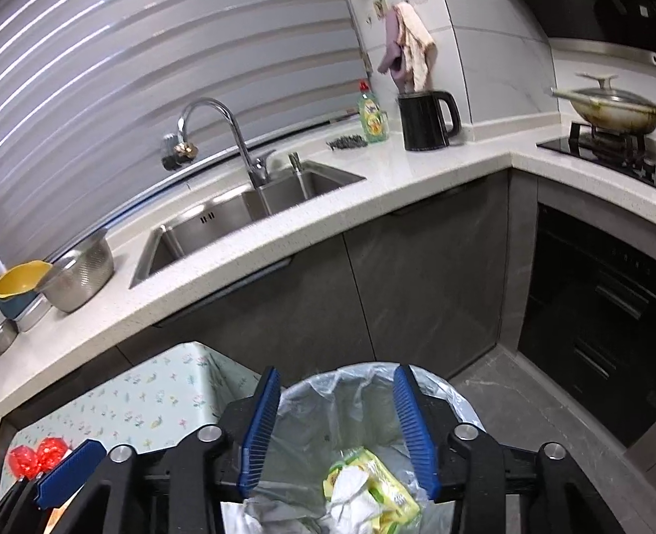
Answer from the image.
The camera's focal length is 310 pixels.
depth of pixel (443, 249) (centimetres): 72
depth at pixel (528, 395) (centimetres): 87
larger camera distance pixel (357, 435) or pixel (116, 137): pixel (116, 137)
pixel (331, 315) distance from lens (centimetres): 67
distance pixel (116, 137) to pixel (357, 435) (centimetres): 111
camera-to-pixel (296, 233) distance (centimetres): 55
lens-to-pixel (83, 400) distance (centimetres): 41
